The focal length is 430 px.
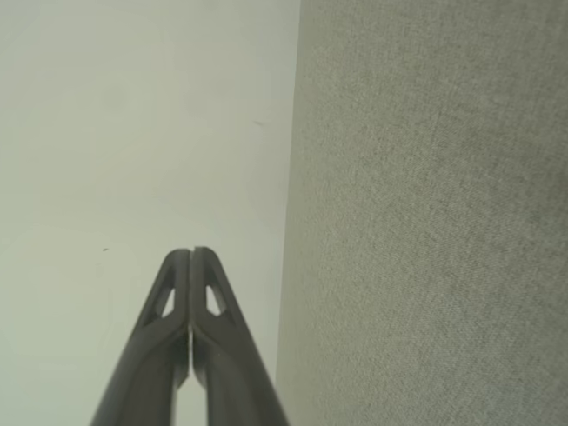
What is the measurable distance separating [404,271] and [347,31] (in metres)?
0.162

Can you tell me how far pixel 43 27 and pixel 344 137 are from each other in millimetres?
326

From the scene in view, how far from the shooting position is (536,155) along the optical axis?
0.521 feet

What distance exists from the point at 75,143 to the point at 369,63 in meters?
0.341

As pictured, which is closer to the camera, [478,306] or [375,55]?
[478,306]

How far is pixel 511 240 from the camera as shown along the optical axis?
0.554ft

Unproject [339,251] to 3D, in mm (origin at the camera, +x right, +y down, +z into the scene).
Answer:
(39, 28, 317)

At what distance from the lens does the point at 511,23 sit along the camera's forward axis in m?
0.167

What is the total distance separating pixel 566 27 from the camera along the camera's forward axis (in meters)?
0.148

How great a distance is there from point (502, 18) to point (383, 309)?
0.153 meters

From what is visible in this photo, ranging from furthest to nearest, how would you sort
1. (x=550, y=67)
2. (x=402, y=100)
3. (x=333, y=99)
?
(x=333, y=99) > (x=402, y=100) > (x=550, y=67)

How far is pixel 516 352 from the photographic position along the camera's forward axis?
16.8cm

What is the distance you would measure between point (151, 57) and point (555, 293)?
0.423 m

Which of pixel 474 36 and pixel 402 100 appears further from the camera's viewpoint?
pixel 402 100

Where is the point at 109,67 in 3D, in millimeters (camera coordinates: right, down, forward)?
(-184, -155, 439)

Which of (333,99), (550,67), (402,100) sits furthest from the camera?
(333,99)

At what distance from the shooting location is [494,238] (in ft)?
0.579

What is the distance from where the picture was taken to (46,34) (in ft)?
1.339

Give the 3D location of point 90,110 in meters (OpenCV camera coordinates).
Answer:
(-0.211, -0.113, 0.447)

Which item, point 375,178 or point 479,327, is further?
point 375,178

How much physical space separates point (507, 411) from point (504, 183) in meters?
0.087

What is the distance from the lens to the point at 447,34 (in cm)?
19.9

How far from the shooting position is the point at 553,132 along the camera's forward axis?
6.02 inches
